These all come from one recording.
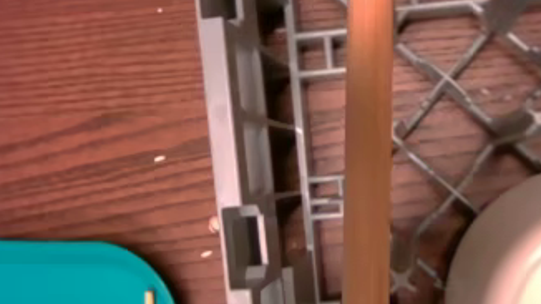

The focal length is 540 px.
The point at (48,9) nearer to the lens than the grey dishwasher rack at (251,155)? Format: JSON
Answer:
{"answer": false}
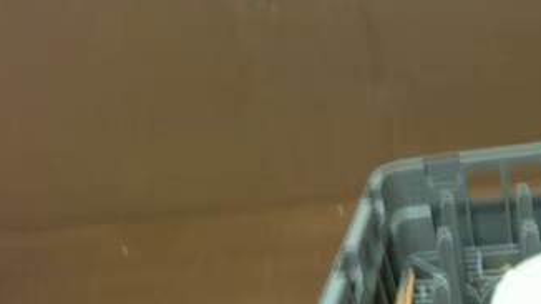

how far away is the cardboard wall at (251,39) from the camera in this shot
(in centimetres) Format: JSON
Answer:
{"answer_cm": 63.5}
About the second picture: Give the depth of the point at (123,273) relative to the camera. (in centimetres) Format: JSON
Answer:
{"answer_cm": 63.7}
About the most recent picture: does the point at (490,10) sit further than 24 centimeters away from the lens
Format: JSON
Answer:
{"answer": true}
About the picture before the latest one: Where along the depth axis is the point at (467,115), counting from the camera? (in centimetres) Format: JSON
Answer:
{"answer_cm": 26.6}
